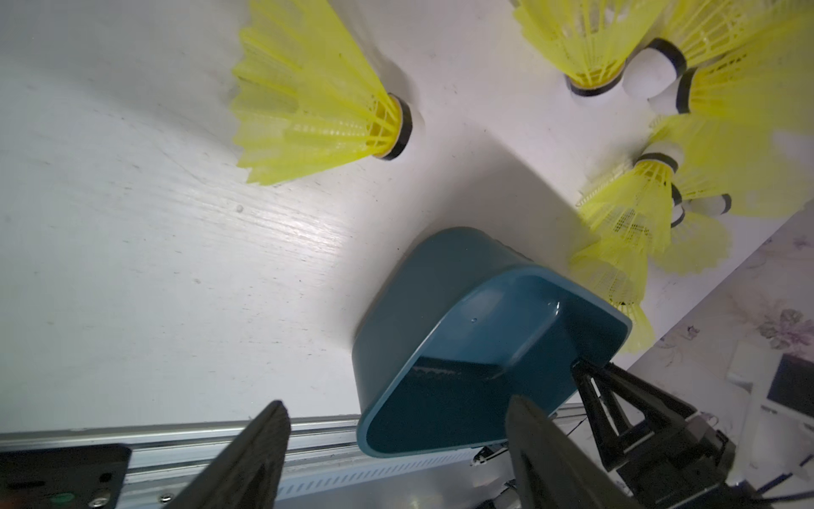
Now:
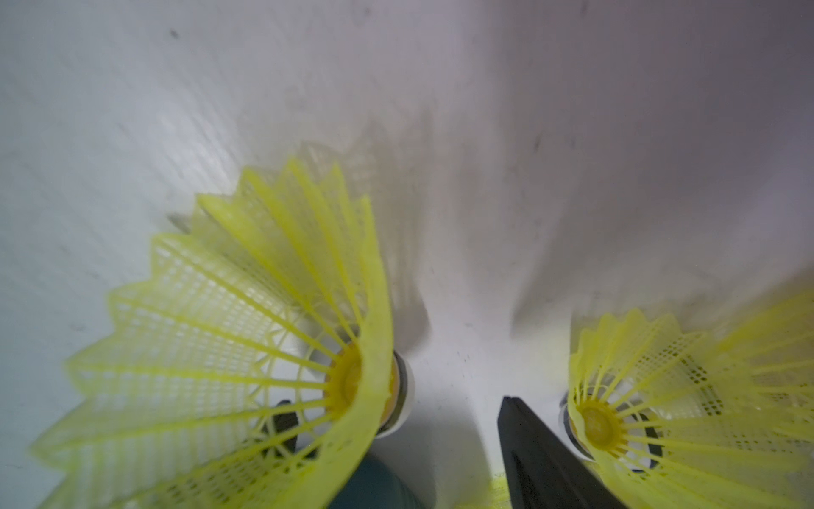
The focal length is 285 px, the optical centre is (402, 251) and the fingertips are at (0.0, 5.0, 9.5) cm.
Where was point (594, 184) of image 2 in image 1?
out of view
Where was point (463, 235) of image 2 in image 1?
out of view
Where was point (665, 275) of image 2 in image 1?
out of view
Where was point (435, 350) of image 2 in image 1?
[428, 96]
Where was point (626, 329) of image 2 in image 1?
out of view
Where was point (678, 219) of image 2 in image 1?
out of view
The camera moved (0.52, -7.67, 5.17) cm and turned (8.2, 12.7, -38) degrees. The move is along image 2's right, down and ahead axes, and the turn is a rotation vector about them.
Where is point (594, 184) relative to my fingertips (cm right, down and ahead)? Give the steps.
Match in image 1: out of view, so can't triangulate
Depth by eye ≈ 7.6 cm
Right of the camera = (x - centre x) · depth / focal length = (594 - 402) · 7.6 / 285 = 5.1 cm
Down from the camera = (y - centre y) · depth / focal length = (184 - 251) · 7.6 / 285 = -1.8 cm
Offset = (right, down, depth) - fingertips = (5.1, -1.8, 7.6) - (0.0, 5.0, 9.5) = (5.1, -6.8, -1.9) cm
Would closing now pinch that exact spot? no
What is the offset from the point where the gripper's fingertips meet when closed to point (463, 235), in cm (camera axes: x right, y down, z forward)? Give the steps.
Match in image 1: out of view, so can't triangulate
Depth by eye ≈ 8.0 cm
Right of the camera = (x - centre x) · depth / focal length = (463 - 402) · 8.0 / 285 = 1.7 cm
Down from the camera = (y - centre y) · depth / focal length = (235 - 251) · 8.0 / 285 = -0.4 cm
Offset = (right, down, depth) - fingertips = (1.7, -0.4, 8.0) - (0.0, 5.0, 9.5) = (1.7, -5.4, -1.5) cm
Would closing now pinch that exact spot? no
